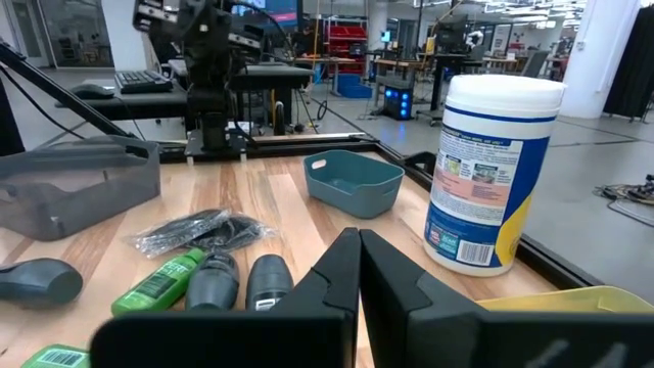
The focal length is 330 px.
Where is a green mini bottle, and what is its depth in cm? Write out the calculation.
Position in the image: (157, 291)
Endpoints: (151, 274), (173, 303)
Size in pixels = √((173 - 151)² + (303 - 274)²) = 36 px
True size ≈ 3.5 cm
Distance = focal length · true size / size in pixels = 330 · 3.5 / 36 = 32.1 cm
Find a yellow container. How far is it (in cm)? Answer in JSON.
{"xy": [600, 297], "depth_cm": 26.3}
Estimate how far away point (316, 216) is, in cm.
50.1
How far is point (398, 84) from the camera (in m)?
5.202
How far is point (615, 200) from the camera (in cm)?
269.6
